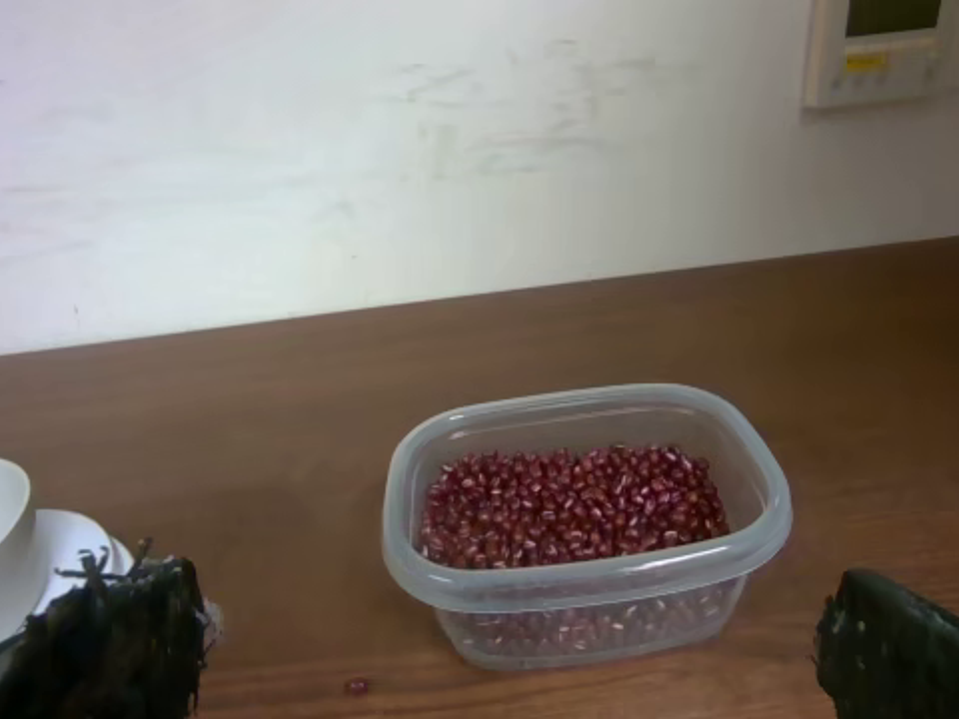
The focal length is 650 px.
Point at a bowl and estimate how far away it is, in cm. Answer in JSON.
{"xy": [516, 612], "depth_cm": 22.4}
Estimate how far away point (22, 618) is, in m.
0.264
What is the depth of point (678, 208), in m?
0.609
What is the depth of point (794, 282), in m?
0.591
